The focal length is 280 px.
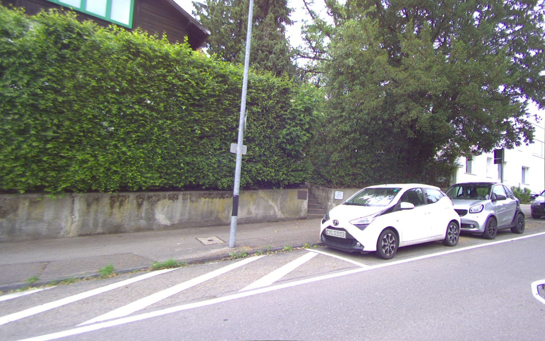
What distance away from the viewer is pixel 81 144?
21.2ft

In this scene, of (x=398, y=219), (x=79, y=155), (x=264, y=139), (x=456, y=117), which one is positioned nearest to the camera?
(x=398, y=219)

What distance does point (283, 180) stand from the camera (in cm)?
985

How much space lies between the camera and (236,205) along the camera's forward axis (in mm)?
8881

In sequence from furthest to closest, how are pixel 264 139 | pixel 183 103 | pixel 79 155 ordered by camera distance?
pixel 264 139
pixel 183 103
pixel 79 155

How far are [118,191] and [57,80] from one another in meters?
2.70

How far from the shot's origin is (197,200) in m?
8.20

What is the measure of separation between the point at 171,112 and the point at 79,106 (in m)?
1.98

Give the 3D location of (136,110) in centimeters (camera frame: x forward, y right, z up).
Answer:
(691, -342, 148)

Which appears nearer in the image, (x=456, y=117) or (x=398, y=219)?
(x=398, y=219)

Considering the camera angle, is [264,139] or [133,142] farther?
[264,139]

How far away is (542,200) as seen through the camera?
11.8 m

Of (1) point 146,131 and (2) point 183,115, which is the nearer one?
(1) point 146,131

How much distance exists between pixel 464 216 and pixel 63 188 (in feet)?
33.9

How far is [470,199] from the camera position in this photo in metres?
7.81

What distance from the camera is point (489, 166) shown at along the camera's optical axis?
27888mm

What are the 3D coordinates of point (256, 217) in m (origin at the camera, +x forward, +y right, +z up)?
(9.18, -0.60, -1.42)

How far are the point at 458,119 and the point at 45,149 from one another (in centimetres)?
1309

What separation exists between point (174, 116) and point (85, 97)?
1.99 m

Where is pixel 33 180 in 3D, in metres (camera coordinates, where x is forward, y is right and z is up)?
(6.19, -5.35, -0.16)

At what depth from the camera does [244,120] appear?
845 cm

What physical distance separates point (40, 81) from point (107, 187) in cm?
263

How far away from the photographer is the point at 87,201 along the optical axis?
682cm
